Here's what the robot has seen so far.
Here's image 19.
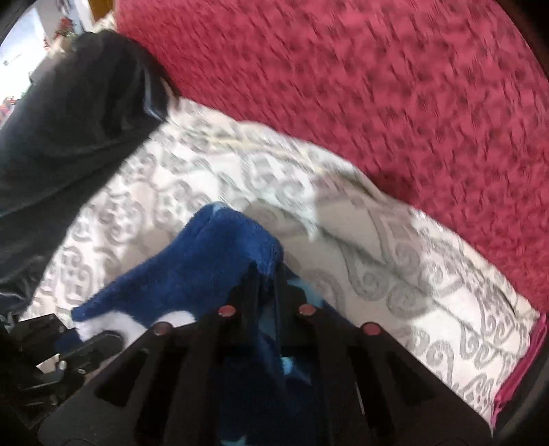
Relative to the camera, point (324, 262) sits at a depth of 7 inches.
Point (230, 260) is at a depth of 5 inches.
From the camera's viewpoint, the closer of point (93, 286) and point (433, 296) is point (433, 296).
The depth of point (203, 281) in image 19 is 5 inches.
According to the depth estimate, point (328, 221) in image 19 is 7 inches from the camera.
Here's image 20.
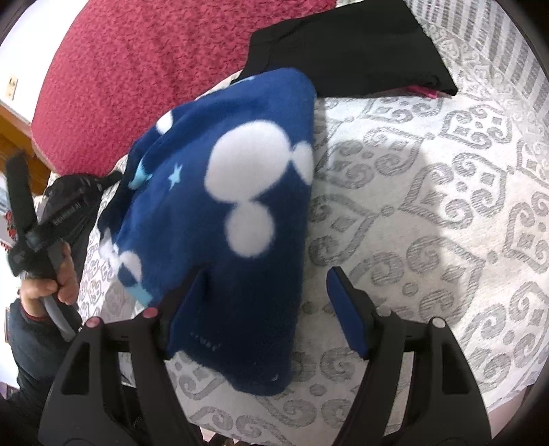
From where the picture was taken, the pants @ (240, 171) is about 5 inches away.
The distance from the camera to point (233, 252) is 5 inches.
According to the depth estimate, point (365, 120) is 7 inches from the camera.
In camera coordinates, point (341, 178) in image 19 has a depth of 7 inches.
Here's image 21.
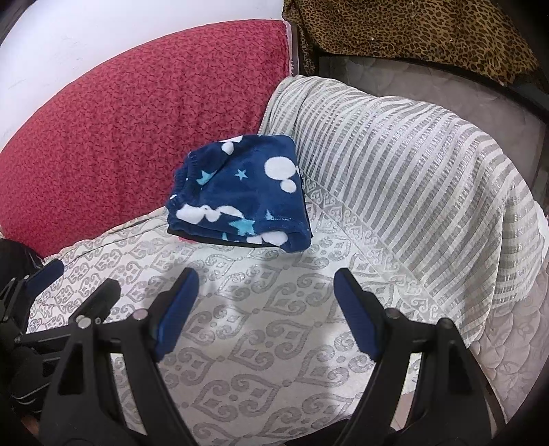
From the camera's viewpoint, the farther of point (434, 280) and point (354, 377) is point (434, 280).
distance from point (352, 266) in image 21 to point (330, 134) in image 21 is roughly 10 inches
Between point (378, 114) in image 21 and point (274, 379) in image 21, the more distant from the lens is point (378, 114) in image 21.
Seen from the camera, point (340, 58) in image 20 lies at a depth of 8 inches.
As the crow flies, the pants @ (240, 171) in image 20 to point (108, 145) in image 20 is 26 inches.
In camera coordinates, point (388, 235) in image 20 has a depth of 5 inches.
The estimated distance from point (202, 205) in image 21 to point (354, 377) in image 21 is 14 inches.
